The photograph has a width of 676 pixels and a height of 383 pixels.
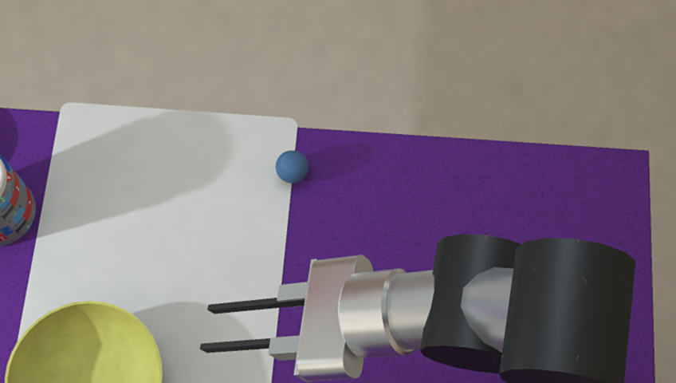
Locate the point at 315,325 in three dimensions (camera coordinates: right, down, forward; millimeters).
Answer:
(-20, 118, 939)

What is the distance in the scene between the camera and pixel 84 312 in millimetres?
1211

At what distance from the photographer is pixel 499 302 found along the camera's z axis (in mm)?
786

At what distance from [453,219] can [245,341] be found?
0.387 metres

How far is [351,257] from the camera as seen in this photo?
3.136ft

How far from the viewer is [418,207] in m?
1.291

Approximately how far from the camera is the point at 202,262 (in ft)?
4.160

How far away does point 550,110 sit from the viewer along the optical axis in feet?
7.536

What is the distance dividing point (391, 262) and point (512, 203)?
16.6 cm

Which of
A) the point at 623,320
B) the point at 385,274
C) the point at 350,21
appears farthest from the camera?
the point at 350,21

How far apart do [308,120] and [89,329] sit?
1136mm

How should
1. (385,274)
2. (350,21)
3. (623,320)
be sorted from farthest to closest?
(350,21) > (385,274) > (623,320)

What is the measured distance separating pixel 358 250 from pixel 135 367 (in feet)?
0.957

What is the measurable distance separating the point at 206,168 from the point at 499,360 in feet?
1.870

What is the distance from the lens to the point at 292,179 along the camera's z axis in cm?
127.5

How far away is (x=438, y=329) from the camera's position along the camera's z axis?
2.770 ft

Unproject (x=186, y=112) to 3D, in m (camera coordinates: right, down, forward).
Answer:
(-0.190, -0.098, 1.335)

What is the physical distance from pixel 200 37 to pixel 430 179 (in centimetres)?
118.7

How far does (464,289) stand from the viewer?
0.843 m

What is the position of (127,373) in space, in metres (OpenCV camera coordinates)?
(-0.241, 0.208, 1.219)

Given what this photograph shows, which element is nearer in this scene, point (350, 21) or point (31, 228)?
point (31, 228)

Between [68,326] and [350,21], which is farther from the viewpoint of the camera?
[350,21]

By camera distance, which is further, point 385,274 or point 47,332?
point 47,332
